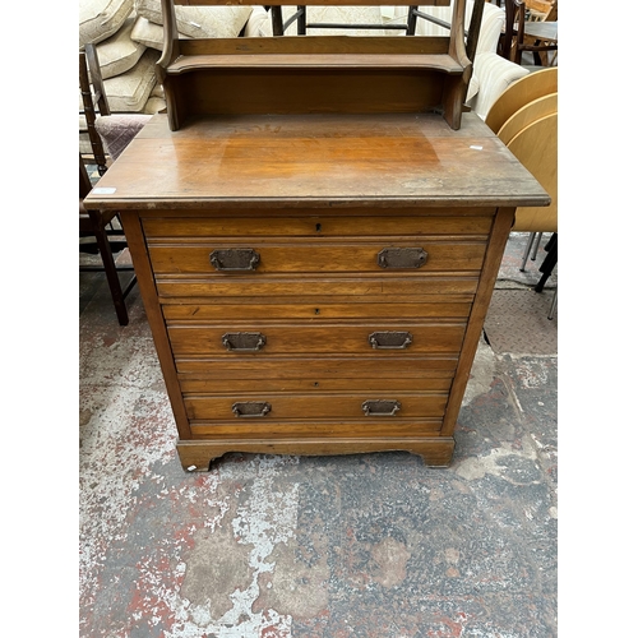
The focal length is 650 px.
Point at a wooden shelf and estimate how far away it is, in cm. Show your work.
Pixel: (314, 61)
Endpoints: (166, 69), (457, 61)
Span in the image = √((457 - 166)² + (69 - 61)²) = 291 px
True span ≈ 70.2 cm
Distance = focal length · true span / span in the image = 650 · 70.2 / 291 = 156.8 cm
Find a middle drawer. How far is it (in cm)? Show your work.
Pixel: (317, 340)
Endpoints: (171, 340), (462, 337)
Span in the image = √((462 - 171)² + (340 - 337)²) = 291 px
True span ≈ 70.8 cm
Distance = focal length · true span / span in the image = 650 · 70.8 / 291 = 158.1 cm
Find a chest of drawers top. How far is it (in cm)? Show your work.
Pixel: (314, 163)
Endpoints: (107, 171), (517, 163)
Span in the image = √((517 - 107)² + (171 - 163)²) = 410 px
True span ≈ 91.3 cm
Distance = focal length · true span / span in the image = 650 · 91.3 / 410 = 144.7 cm
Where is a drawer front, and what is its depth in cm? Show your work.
Pixel: (322, 223)
Endpoints: (146, 229), (490, 221)
Span in the image = √((490 - 146)² + (229 - 221)²) = 344 px
True span ≈ 74.4 cm
Distance = focal length · true span / span in the image = 650 · 74.4 / 344 = 140.6 cm
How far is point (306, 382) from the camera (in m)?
1.672
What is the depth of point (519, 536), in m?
1.704
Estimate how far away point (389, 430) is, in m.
1.792
